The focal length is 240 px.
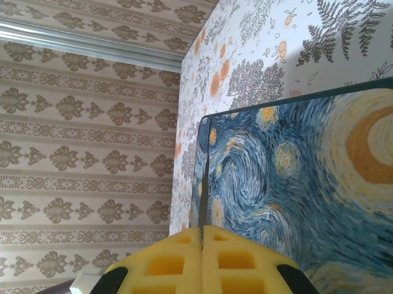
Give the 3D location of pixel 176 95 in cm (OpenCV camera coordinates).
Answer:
(-6.9, -16.3, 75.9)

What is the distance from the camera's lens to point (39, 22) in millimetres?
601

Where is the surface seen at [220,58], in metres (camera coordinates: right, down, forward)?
(0.036, -0.145, 0.391)

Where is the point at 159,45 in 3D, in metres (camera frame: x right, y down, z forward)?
(-0.110, -0.290, 0.682)

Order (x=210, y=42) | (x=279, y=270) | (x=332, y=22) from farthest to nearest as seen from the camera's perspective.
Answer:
1. (x=210, y=42)
2. (x=332, y=22)
3. (x=279, y=270)

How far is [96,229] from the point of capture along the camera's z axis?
667mm

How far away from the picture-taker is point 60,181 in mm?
648

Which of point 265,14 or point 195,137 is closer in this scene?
point 265,14

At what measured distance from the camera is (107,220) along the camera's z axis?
2.222 feet

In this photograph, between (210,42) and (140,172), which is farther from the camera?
(140,172)

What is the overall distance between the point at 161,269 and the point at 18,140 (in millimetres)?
721

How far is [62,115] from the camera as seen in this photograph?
658 mm

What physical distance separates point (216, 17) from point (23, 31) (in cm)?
52.7

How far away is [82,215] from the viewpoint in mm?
660

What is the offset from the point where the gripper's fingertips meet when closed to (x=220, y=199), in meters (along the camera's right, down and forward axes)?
(0.013, -0.002, 0.059)

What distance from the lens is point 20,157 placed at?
2.043 ft

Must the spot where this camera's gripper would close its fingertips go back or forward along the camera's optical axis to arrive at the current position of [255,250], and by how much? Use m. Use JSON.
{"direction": "back", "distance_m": 0.023}

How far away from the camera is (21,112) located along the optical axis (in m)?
0.629

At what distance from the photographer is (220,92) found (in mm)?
377

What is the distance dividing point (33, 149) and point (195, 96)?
1.525ft

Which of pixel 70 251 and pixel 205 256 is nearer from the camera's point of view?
pixel 205 256

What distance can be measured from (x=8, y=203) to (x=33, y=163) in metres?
0.114

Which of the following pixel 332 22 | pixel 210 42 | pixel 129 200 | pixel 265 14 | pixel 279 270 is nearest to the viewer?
pixel 279 270

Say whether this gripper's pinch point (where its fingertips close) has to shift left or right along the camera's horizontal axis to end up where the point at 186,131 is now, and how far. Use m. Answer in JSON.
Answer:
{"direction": "left", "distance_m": 0.029}

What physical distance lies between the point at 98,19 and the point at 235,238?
655 mm

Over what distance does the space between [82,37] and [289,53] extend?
627 millimetres

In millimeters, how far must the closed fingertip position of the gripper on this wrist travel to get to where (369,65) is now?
144
